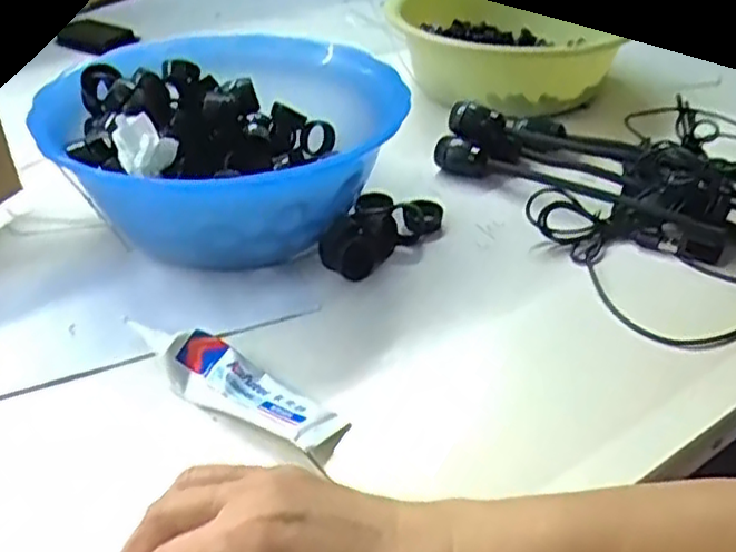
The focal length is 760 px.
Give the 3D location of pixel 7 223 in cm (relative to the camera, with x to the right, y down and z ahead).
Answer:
(-26.4, -3.9, 55.9)

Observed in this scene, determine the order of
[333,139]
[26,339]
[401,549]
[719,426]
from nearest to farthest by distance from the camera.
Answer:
[401,549], [719,426], [26,339], [333,139]

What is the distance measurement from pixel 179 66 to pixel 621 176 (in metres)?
0.343

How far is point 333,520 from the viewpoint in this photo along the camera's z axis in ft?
0.935

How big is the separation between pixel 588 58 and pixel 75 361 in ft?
1.644

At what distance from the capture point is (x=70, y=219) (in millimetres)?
564

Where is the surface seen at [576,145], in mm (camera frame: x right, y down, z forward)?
(161, -101, 593)

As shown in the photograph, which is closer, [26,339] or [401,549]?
[401,549]

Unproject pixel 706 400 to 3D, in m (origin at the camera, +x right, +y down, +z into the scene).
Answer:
(0.207, 0.076, 0.468)

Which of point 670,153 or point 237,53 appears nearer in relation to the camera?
point 670,153

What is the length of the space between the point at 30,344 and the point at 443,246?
0.272 m

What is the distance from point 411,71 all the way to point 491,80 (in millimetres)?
93

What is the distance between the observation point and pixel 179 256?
46.9cm

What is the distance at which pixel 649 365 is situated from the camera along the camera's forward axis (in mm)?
460

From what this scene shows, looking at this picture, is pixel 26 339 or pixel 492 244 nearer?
pixel 26 339

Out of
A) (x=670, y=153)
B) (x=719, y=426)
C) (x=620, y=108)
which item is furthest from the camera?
(x=620, y=108)

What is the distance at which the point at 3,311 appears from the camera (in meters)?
0.484

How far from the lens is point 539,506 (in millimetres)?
304

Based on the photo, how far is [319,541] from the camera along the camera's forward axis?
276 mm

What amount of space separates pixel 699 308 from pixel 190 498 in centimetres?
39.2

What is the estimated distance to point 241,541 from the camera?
27.1 centimetres

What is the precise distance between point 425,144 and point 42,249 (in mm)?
304

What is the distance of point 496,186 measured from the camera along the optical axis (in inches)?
23.62
